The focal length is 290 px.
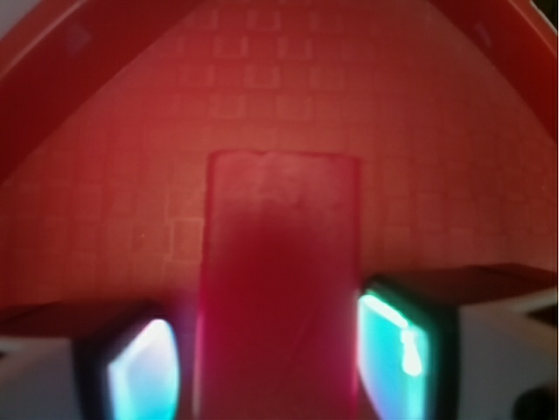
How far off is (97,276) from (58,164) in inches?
1.14

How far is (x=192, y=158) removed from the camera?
0.069 m

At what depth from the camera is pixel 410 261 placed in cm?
6.6

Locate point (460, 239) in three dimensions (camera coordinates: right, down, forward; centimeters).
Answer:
(4.6, 0.6, 6.6)

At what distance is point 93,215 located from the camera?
0.067m

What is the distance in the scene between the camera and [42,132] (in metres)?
0.067

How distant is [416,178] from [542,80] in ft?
0.147

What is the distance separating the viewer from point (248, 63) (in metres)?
0.071

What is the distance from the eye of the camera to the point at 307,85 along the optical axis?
71mm

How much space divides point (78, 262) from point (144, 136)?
0.034m

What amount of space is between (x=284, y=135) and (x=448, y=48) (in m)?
0.051

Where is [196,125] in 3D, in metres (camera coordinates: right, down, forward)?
(-0.017, -0.021, 0.070)

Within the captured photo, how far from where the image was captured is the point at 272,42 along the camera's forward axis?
7.2 centimetres

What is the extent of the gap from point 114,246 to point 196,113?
37 mm

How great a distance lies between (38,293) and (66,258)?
0.011 meters

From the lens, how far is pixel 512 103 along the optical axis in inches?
2.77

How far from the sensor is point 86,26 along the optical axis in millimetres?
62

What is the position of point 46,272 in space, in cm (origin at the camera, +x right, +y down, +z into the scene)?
(-5.2, 1.4, 6.5)
